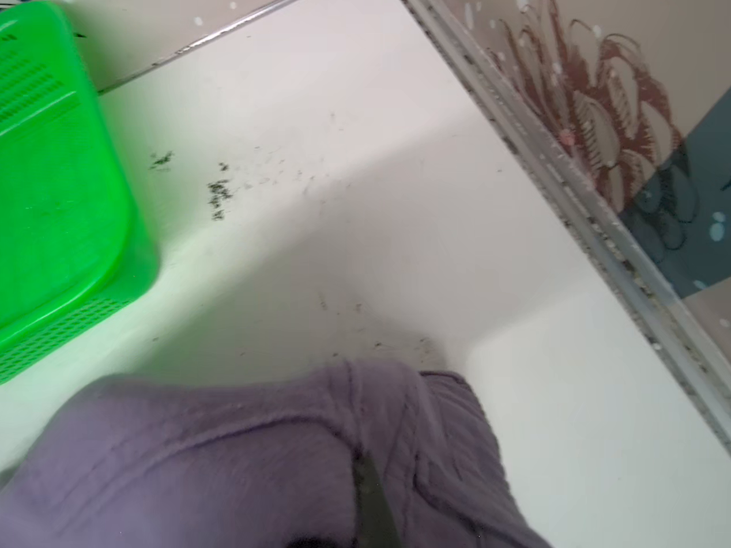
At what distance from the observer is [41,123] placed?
0.457 m

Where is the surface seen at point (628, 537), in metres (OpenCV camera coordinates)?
(0.172, 0.161, 0.279)

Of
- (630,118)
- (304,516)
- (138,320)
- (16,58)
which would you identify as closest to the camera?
(304,516)

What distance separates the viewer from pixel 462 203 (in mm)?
366

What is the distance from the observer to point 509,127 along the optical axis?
1.344 ft

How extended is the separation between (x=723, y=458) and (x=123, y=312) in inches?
19.46

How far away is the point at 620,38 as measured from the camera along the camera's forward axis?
11.27 inches

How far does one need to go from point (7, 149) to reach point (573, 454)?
2.201 feet

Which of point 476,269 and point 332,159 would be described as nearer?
point 476,269

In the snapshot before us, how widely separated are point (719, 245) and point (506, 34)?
0.270 m

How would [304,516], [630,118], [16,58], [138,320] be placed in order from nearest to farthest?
[304,516]
[630,118]
[138,320]
[16,58]

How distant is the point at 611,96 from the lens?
0.319 m

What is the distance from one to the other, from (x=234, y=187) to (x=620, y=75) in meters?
0.355

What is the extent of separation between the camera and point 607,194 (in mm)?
389

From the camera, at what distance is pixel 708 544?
10.79 inches

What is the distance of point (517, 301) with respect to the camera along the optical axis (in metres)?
0.333

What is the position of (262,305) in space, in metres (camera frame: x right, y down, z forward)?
(-0.096, 0.026, 0.357)

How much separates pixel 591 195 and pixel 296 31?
0.380 m

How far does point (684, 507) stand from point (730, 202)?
0.192 meters

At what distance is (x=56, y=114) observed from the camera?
459 mm

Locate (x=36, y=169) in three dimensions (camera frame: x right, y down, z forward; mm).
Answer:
(-397, -118, 436)

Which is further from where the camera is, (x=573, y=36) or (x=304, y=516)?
(x=573, y=36)

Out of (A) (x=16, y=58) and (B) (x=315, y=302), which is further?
(A) (x=16, y=58)
